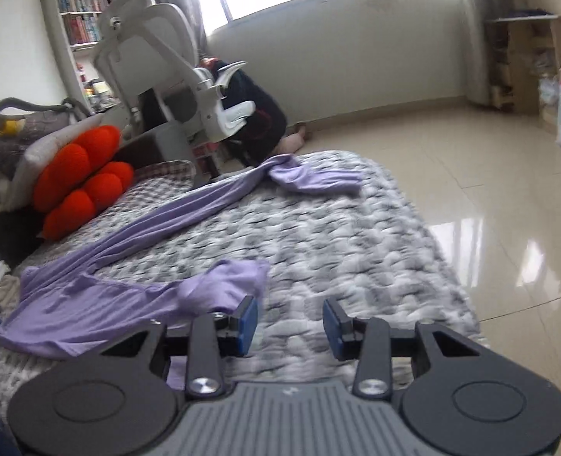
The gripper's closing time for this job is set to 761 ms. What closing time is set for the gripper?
761 ms
Say whether pixel (203, 429) sits closer to the lens than the lilac long-sleeved garment at (104, 309) does.
yes
Determine the distance from the lilac long-sleeved garment at (104, 309) to pixel (231, 40). Measure in inches. Just the number.
89.9
What distance is there between the white office chair at (163, 69) and the grey quilted bed at (325, 248)? Measure in inches. Just the number.
40.8
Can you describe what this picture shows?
A black gripper is held over a bed with a grey quilted cover, where a lilac garment lies spread out, with orange cushions, a white chair and a tiled floor beyond.
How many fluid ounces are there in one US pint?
There are 16 US fluid ounces in one US pint.
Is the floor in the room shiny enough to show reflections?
Yes, the floor tiles show bright reflections.
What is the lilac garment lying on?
The grey quilted bed
Which of these is closer to the viewer: the grey quilted bed at (325, 248) or the white office chair at (163, 69)?
grey quilted bed
